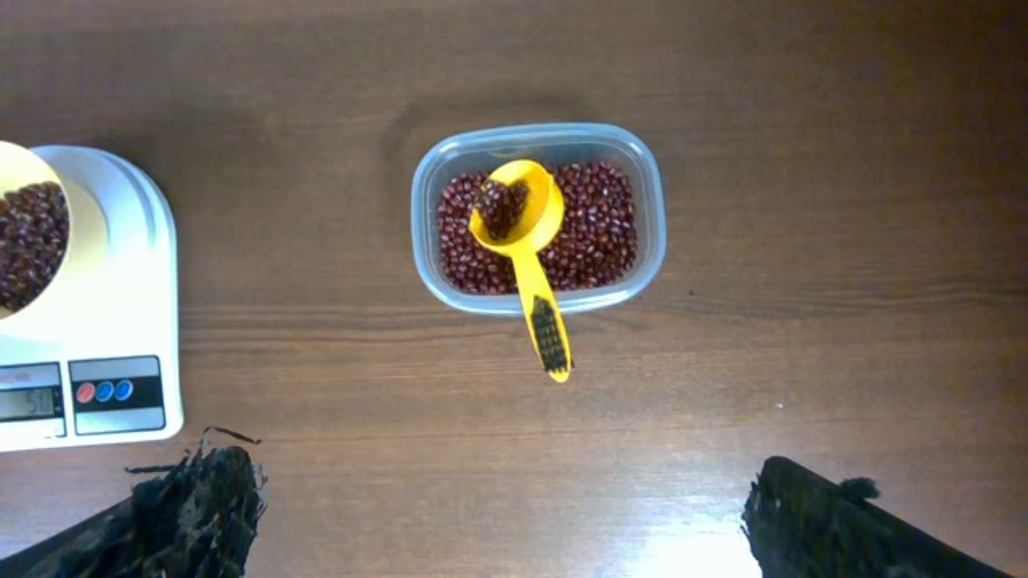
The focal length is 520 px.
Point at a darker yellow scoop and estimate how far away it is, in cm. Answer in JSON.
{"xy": [529, 241], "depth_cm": 32.9}
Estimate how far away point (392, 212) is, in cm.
41.0
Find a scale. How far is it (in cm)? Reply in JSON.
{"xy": [81, 344], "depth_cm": 37.9}
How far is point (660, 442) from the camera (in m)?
0.387
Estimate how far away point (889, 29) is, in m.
0.420
